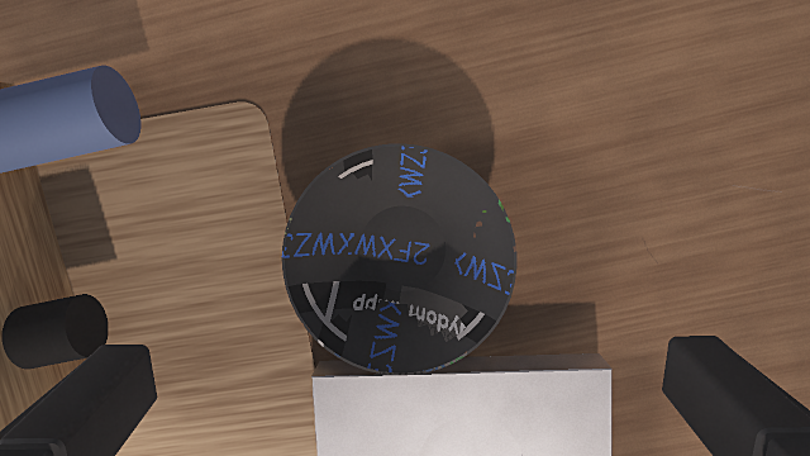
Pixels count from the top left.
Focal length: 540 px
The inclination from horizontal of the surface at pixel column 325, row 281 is 49°.
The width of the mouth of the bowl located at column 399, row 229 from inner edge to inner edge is 9 cm.
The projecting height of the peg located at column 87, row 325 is 3 cm.
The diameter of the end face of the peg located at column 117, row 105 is 3 cm.
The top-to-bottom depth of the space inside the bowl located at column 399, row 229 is 3 cm.
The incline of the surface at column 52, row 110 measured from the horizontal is 0°.
